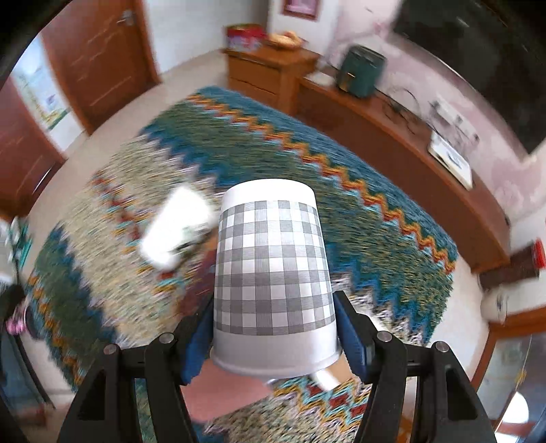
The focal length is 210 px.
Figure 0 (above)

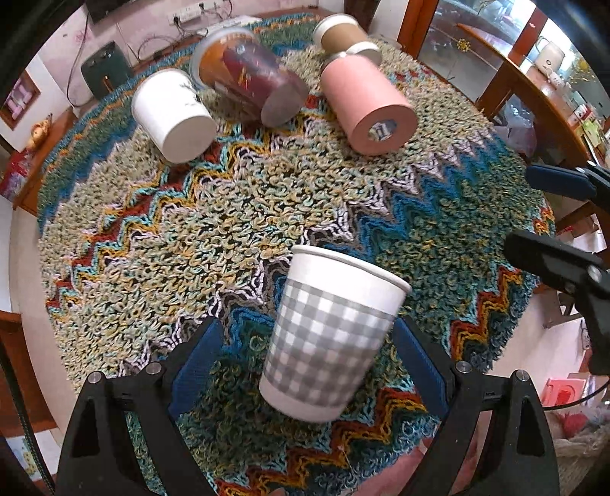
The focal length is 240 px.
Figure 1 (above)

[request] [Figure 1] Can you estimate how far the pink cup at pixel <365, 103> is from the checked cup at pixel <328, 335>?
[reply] 161 mm
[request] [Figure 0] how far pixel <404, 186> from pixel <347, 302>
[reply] 1208 mm
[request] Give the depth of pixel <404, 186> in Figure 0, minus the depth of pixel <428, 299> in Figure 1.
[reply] 854 mm
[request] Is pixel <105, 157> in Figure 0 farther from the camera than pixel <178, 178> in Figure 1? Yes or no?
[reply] yes
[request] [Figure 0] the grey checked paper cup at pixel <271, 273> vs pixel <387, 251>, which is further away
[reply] pixel <387, 251>
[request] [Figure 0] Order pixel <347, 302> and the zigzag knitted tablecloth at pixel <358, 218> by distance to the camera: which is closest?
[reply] pixel <347, 302>
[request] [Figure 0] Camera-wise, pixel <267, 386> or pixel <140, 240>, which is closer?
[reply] pixel <267, 386>
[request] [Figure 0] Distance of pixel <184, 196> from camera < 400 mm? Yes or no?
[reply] yes
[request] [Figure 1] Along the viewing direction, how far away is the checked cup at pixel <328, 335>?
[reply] 99 mm
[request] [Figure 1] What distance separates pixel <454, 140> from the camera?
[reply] 214 mm
